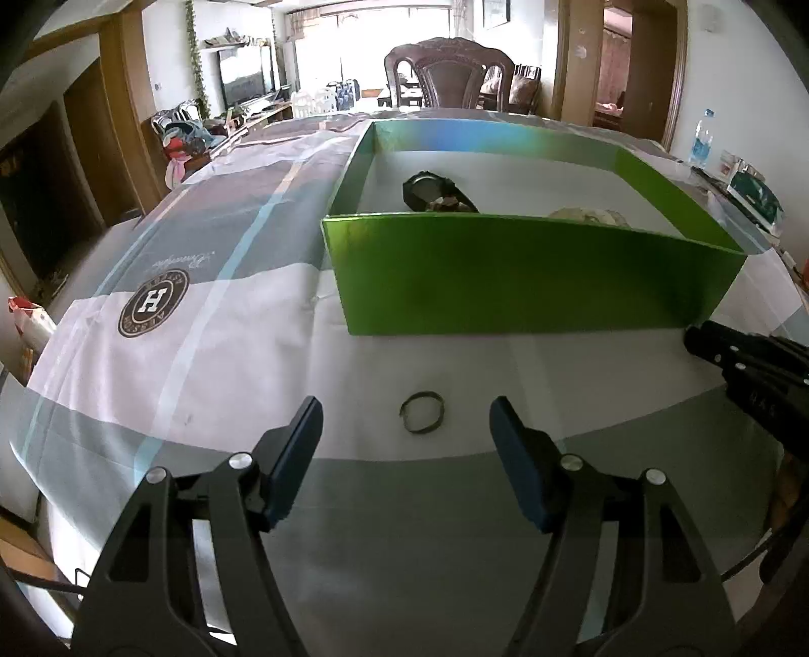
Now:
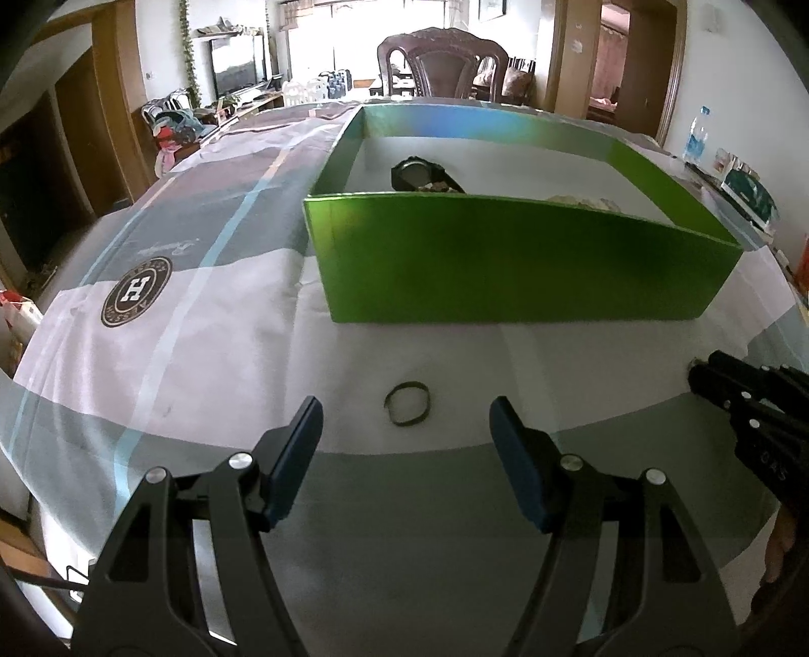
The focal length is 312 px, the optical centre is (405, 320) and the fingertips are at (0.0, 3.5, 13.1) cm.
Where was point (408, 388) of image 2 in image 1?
[423, 398]
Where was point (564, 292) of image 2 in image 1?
[570, 304]
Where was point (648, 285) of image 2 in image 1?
[652, 294]
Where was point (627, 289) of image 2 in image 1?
[631, 299]
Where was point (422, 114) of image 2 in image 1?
[431, 128]
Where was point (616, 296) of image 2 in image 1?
[621, 306]
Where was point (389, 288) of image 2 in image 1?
[403, 303]
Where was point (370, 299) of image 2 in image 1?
[385, 313]
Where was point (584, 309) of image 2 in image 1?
[590, 319]
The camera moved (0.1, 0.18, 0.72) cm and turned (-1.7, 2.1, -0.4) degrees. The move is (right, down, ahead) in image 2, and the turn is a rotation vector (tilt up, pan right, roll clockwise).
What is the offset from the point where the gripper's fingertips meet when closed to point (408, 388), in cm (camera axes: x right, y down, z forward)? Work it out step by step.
Match in image 1: (423, 398)
Lens distortion: small
With the camera's turn undone = (423, 398) rotated by (1.7, -2.1, 0.4) degrees = (411, 388)
Parallax in x = 411 - 408 = 3 px, too small to triangulate
Depth by eye: about 14.0 cm
Right of the camera = (x - centre x) * depth / focal length = (408 - 405) * 14.0 / 312 = 0.1 cm
Down from the camera = (y - centre y) * depth / focal length = (388 - 320) * 14.0 / 312 = 3.1 cm
Offset = (right, down, depth) - fingertips = (0.1, 3.1, 14.0) - (0.0, 3.5, 13.1) = (0.1, -0.4, 0.9) cm
Between the fingers? maybe
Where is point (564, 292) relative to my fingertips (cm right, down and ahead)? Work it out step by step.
Match in image 1: (570, 304)
Lens distortion: too large to triangulate
Depth by eye: about 14.6 cm
Right of the camera: about 8.2 cm
Down from the camera: about -1.4 cm
Offset = (right, down, depth) - fingertips = (8.2, -1.4, 14.6) - (0.0, 3.5, 13.1) = (8.2, -4.9, 1.5) cm
Between the fingers? no
